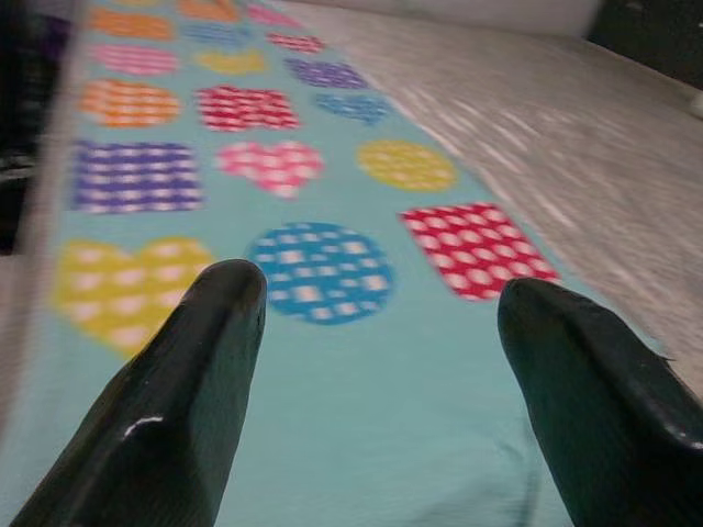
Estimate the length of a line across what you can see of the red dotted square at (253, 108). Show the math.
Real size ≈ 13.2 cm
Edge pixels: (199, 108), (291, 108)
Apparent size = 291 - 199 = 92 px
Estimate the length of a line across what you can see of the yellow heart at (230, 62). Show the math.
Real size ≈ 11.9 cm
Edge pixels: (200, 63), (267, 62)
Apparent size = √((267 - 200)² + (63 - 62)²) = 67 px
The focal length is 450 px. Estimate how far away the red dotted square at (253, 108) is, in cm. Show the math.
Distance = focal length × real size / apparent size = 450 × 13.2 / 92 = 64.6 cm
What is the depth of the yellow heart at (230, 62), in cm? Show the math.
Distance = focal length × real size / apparent size = 450 × 11.9 / 67 = 79.9 cm
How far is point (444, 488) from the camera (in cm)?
26.9
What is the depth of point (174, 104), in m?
0.60
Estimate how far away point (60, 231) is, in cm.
37.0
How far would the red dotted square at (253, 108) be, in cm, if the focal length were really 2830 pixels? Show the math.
Distance = focal length × real size / apparent size = 2830 × 13.2 / 92 = 406.0 cm
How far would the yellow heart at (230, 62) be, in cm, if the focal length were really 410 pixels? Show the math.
Distance = focal length × real size / apparent size = 410 × 11.9 / 67 = 72.8 cm
